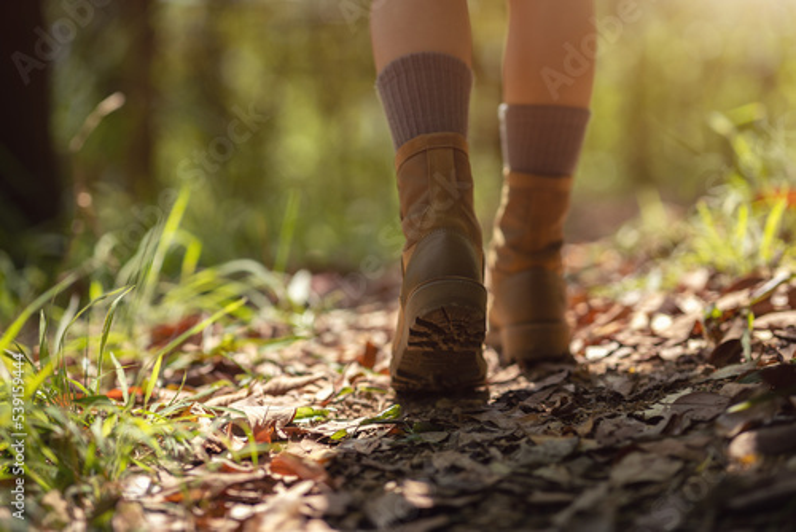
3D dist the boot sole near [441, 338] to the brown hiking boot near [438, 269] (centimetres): 6.8
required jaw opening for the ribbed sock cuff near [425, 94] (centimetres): 9.2
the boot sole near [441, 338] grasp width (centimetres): 8.3
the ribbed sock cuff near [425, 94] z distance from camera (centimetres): 90.1
